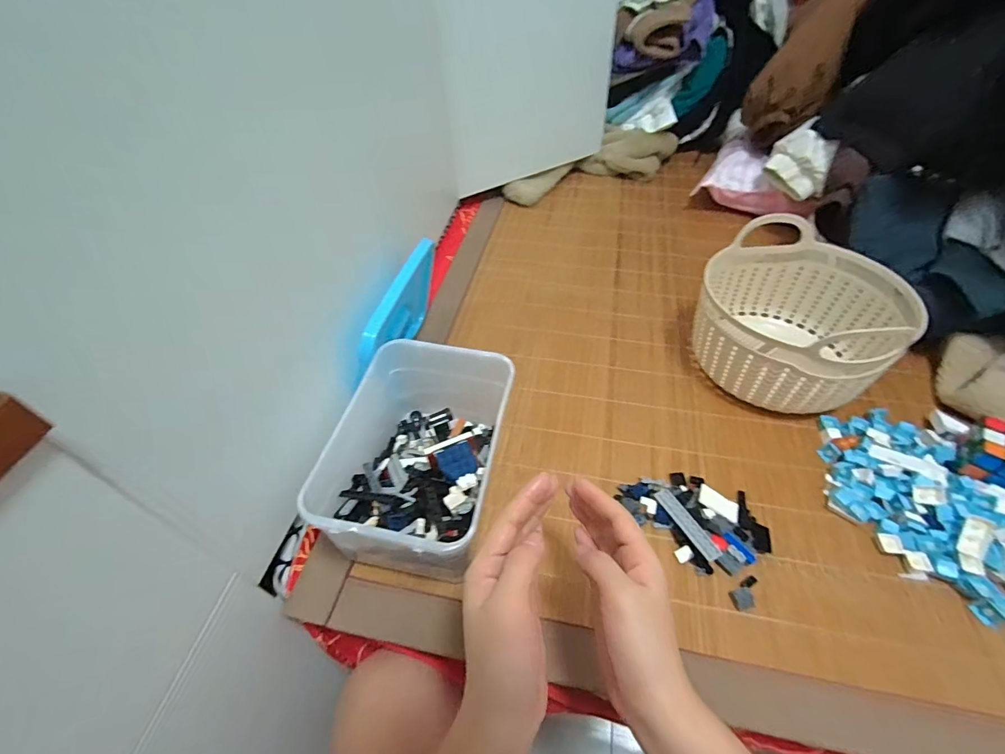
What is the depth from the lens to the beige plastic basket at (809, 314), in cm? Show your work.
Opposite edges: (704, 266), (884, 374)
Physical size across the view ≈ 26.5 cm
Size in the image = √((884 − 704)² + (374 − 266)²) = 210 px
Focal length ≈ 450 px
Depth = focal length × physical size / size in the image = 450 × 26.5 / 210 = 56.8 cm
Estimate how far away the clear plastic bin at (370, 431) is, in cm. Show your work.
Opposite edges: (425, 341), (371, 564)
Physical size across the view ≈ 23.6 cm
Size in the image = √((425 − 371)² + (564 − 341)²) = 229 px
Depth = focal length × physical size / size in the image = 450 × 23.6 / 229 = 46.4 cm
